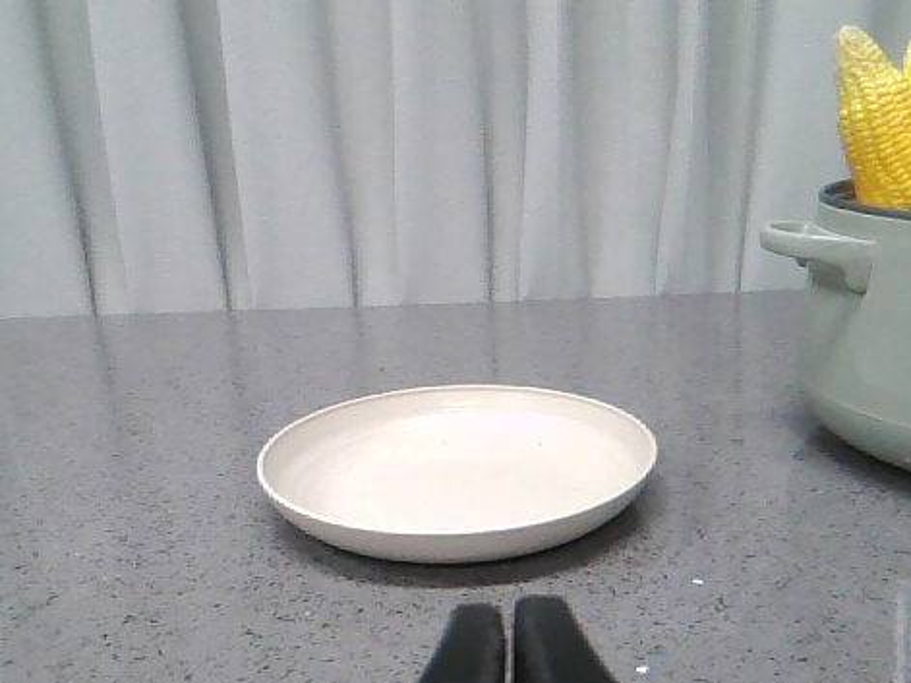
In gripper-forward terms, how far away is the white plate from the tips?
35 cm
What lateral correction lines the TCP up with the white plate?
left by 1 cm
